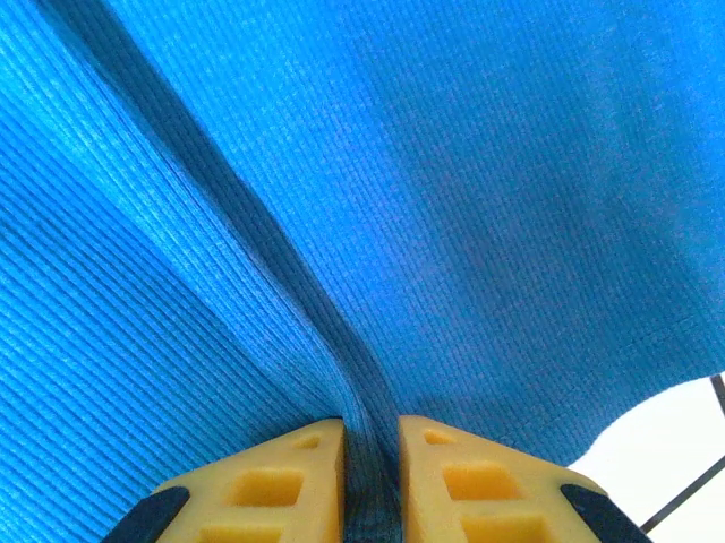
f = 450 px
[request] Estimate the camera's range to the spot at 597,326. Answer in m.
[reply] About 0.110 meters
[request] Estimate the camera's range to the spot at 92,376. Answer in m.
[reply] About 0.076 meters
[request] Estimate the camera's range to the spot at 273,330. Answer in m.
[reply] About 0.080 meters
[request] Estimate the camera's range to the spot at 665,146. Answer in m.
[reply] About 0.108 meters
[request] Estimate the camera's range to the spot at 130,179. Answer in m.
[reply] About 0.072 meters
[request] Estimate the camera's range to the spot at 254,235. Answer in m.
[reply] About 0.082 meters
